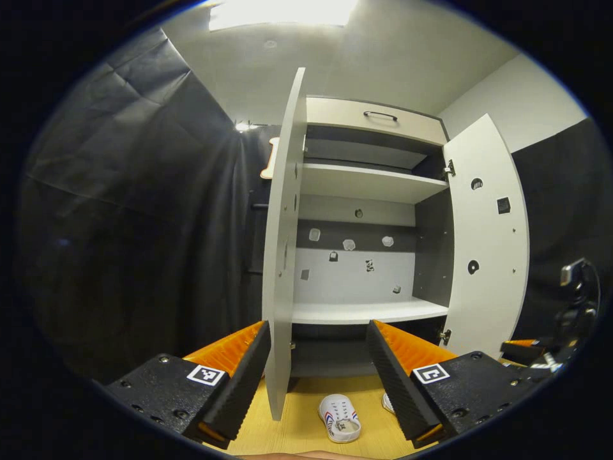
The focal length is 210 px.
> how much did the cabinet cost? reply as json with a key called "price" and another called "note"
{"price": null, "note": "can't tell the price from a photo"}
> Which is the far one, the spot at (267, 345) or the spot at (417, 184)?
the spot at (417, 184)
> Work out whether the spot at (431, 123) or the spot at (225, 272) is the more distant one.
the spot at (225, 272)
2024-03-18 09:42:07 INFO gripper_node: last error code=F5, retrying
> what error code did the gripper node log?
it logged F5
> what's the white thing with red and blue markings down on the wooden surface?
it looks like a shoe.
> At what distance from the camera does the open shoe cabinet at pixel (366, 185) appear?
about 61.5 centimetres
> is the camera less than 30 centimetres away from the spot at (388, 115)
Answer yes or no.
no
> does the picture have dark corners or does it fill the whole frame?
the corners are black, since the wide fisheye-style view is a rounded shape that doesn't fill the frame.
